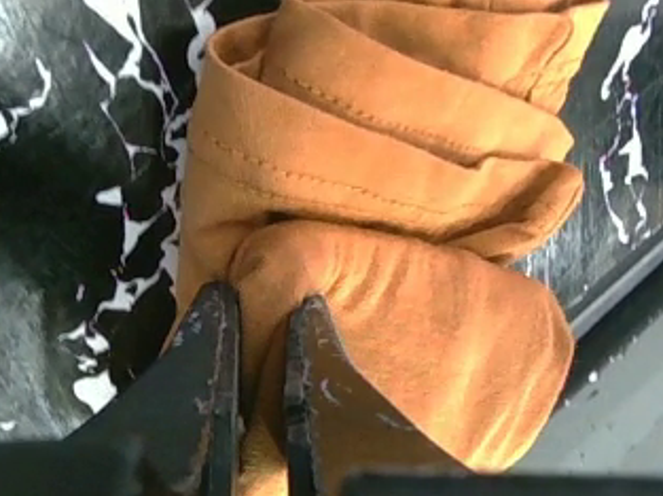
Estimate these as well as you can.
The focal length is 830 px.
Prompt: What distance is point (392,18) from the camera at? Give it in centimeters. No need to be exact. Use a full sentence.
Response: The estimated depth of point (392,18) from the camera is 15 cm.

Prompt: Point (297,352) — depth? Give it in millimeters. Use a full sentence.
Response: Looking through the camera, point (297,352) is about 119 mm away.

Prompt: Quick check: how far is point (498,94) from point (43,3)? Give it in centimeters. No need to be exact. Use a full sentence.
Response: From point (498,94) to point (43,3) it is 8 cm.

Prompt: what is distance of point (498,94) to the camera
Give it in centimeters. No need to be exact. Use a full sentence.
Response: Point (498,94) has a depth from the camera of 16 cm.

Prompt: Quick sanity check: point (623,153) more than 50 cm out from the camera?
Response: no

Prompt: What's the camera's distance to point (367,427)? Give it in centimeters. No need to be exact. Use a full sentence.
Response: The range from the camera to point (367,427) is 9 cm.

